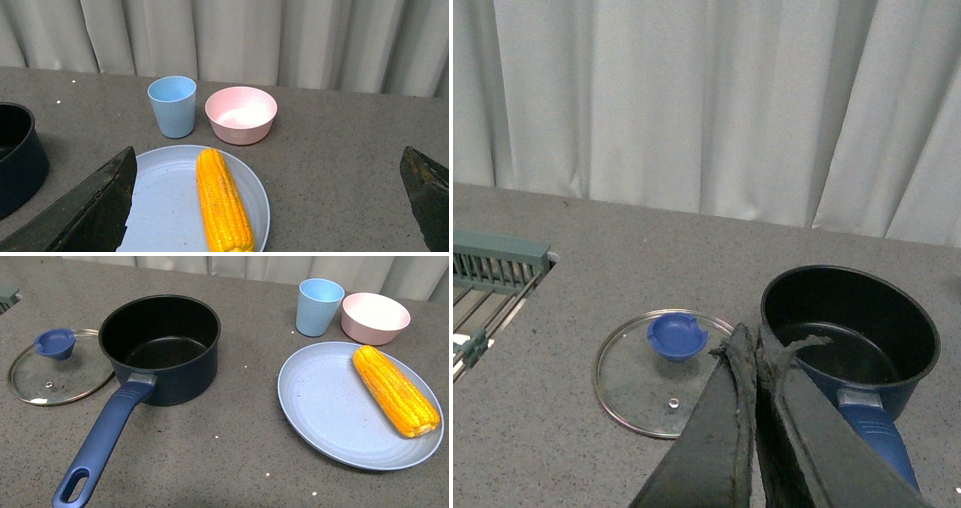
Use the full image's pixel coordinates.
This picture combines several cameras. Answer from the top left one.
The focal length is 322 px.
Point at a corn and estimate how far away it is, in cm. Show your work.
Position in the image: (224, 209)
Edge pixels: (202, 212), (241, 201)
Apparent size = √((241 - 202)² + (212 - 201)²) = 41 px
Actual size ≈ 4.7 cm
Distance = focal length · actual size / apparent size = 322 · 4.7 / 41 = 36.9 cm
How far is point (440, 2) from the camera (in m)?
0.56
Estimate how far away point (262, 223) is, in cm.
37.3
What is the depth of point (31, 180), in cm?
42.8
